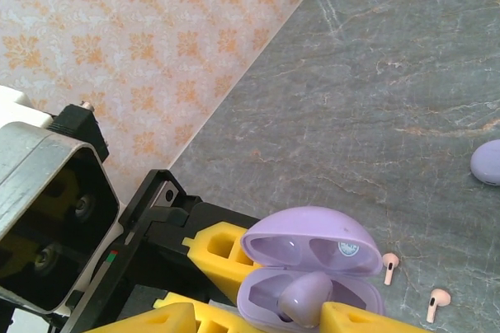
Operator: left or right: which way should the closed lilac case at 495,161 move to be centred horizontally in the shot?
a. left b. right
Robot: a
Operator: In the picture, does the path from the closed lilac case at 495,161 to the earbud go down or up?
a. up b. down
Robot: b
Operator: which way do i move the gripper sideways to line up with the earbud?
a. left b. right
Robot: b
